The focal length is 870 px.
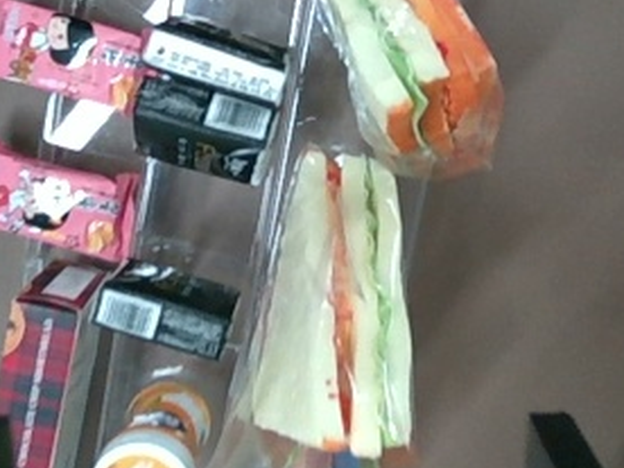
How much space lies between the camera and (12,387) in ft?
1.723

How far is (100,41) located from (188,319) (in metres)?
0.177

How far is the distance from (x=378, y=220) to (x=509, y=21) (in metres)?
0.220

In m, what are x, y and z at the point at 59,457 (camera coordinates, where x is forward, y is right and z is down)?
(0.553, -0.153, 0.134)

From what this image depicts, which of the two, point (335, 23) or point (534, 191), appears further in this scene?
point (534, 191)

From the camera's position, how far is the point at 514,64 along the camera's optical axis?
57.3 centimetres

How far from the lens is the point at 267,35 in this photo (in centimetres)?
57.5

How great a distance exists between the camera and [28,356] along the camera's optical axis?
52.0 cm

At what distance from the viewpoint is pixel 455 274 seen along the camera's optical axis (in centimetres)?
61.0

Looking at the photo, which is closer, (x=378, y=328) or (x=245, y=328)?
(x=378, y=328)

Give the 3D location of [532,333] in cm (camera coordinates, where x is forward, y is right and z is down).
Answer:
(61.8, 15.4, 6.8)

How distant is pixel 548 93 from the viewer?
577 mm

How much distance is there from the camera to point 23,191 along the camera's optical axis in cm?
54.2

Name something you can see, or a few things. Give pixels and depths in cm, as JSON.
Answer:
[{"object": "sandwich", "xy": [335, 310], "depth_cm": 39.0}]

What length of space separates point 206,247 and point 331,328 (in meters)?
0.235

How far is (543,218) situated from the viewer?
1.960 feet

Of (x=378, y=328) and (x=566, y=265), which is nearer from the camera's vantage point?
(x=378, y=328)

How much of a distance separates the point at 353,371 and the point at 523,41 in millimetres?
294
